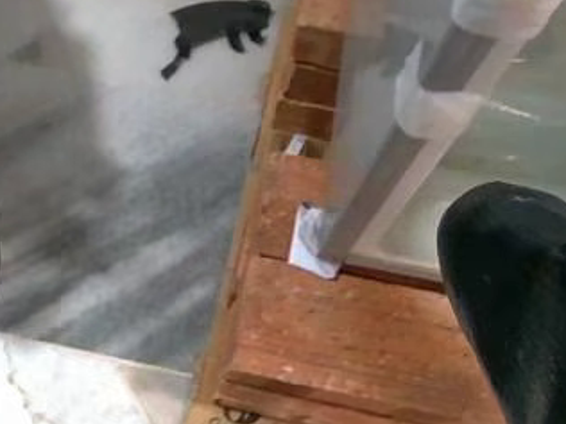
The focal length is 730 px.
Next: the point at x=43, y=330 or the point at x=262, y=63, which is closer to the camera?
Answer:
The point at x=43, y=330.
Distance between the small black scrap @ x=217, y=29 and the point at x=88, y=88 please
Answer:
About 17.0 centimeters apart.
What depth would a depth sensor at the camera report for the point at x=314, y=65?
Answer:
The depth is 70.8 centimeters.
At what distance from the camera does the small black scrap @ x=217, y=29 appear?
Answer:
About 85.8 centimeters.
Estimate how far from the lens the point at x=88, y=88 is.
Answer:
That's 81.2 centimeters.
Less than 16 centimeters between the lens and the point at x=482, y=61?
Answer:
no
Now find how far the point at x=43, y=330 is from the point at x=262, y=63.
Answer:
Approximately 39.0 centimeters.
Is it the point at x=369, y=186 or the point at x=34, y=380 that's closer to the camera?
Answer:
The point at x=369, y=186 is closer to the camera.
